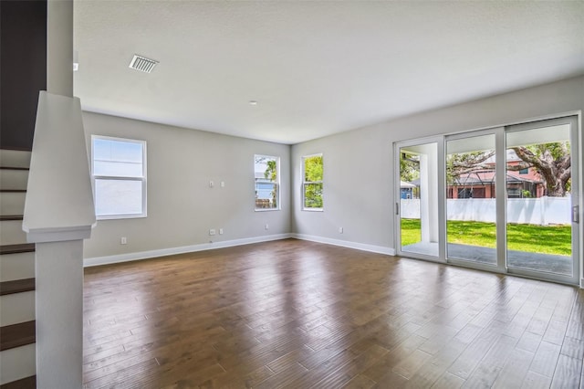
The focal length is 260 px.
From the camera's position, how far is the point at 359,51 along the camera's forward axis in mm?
2703

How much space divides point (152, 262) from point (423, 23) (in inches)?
208

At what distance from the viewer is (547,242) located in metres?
3.70

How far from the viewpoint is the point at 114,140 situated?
483 cm

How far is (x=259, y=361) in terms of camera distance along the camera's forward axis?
192 cm

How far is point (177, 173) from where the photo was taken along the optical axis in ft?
18.1

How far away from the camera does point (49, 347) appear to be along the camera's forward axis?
119cm

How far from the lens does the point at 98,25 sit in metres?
2.27

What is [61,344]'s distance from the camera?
3.99 feet

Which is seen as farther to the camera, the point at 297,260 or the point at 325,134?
the point at 325,134

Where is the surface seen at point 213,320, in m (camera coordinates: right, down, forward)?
(-0.78, 1.23, 2.56)

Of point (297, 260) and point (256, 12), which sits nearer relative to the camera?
point (256, 12)

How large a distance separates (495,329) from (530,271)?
2164 mm

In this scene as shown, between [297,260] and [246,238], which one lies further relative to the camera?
[246,238]

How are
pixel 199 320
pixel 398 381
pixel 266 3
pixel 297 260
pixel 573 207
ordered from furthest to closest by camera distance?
pixel 297 260, pixel 573 207, pixel 199 320, pixel 266 3, pixel 398 381

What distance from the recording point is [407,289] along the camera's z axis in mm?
3365

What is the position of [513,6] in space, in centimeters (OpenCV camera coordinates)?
(179, -152, 211)

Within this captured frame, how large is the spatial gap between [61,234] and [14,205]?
1086 mm

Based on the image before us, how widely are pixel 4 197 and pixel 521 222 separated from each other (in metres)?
5.81

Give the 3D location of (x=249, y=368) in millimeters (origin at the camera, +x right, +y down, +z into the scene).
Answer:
(-298, 1223, 1833)

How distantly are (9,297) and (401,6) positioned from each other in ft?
10.4

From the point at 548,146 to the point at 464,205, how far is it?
51.7 inches

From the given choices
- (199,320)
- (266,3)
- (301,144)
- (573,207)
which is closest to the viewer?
(266,3)
